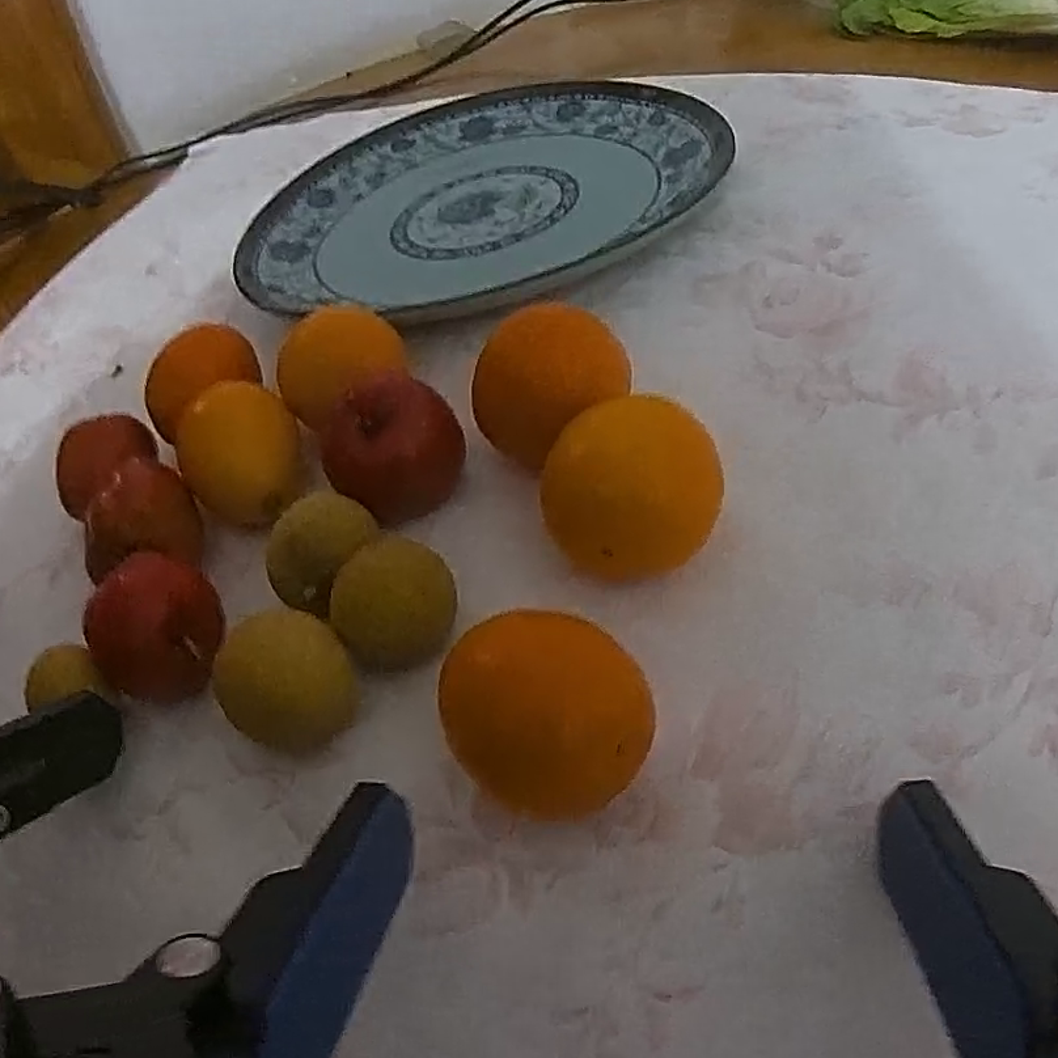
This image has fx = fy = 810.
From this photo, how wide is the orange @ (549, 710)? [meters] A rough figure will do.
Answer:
approx. 0.03 m
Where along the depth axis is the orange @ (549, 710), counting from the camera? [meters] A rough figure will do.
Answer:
approx. 0.12 m
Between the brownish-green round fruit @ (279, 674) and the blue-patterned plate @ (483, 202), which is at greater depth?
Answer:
the blue-patterned plate
